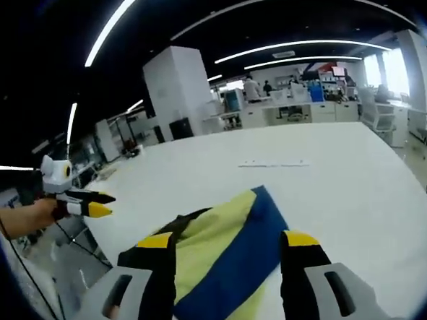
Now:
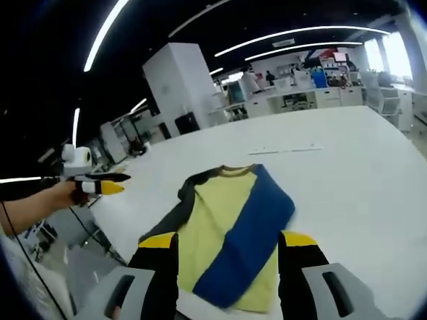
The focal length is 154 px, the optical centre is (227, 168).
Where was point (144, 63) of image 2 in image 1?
[145, 64]
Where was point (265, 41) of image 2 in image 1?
[265, 51]
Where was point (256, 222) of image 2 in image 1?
[243, 235]
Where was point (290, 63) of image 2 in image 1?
[288, 75]
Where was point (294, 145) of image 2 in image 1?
[285, 159]
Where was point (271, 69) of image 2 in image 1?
[269, 79]
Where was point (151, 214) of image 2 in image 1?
[140, 218]
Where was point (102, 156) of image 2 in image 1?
[94, 153]
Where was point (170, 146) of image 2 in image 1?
[163, 151]
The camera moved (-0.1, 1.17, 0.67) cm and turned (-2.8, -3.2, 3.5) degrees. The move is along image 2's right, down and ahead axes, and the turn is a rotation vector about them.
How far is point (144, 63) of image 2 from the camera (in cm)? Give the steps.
Same point in image 1: (145, 64)
Lens distortion: too large to triangulate
Estimated depth ≈ 264.8 cm
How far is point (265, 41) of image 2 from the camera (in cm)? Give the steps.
Same point in image 1: (265, 51)
Lens distortion: too large to triangulate
Estimated depth ≈ 449.4 cm
